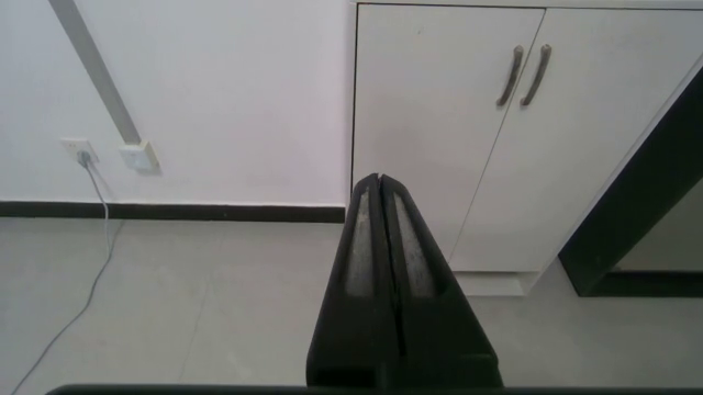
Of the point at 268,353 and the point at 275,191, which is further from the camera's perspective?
the point at 275,191

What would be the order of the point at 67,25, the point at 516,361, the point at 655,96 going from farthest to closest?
the point at 516,361 > the point at 67,25 > the point at 655,96

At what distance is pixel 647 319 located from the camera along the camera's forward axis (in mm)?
1155

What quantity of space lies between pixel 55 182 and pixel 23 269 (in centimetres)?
30.5

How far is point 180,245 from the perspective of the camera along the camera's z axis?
1271mm

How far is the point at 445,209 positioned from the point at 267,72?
0.572m

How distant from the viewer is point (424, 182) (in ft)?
2.582

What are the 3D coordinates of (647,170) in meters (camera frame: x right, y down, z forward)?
(0.767, -0.078, 0.912)

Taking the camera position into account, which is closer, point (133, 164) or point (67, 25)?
point (67, 25)

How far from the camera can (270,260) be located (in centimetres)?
123.9

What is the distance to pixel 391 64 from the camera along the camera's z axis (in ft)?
1.911

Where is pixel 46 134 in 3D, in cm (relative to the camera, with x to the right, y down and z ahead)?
(-92.1, -20.4, 109.1)

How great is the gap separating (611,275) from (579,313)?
16.1 centimetres

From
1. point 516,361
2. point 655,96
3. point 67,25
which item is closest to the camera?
point 655,96

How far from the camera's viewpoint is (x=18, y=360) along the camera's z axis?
101.2 centimetres

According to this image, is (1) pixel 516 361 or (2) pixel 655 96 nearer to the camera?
(2) pixel 655 96

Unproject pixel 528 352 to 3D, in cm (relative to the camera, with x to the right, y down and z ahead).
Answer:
(54.0, 45.5, 106.9)

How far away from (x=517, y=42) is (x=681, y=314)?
1.206 metres

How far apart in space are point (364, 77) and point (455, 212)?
42.3cm

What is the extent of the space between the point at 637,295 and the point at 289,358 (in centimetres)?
116.9

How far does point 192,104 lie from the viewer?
100.8cm

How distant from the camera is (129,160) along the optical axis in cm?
112.7

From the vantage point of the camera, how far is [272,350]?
3.426 feet
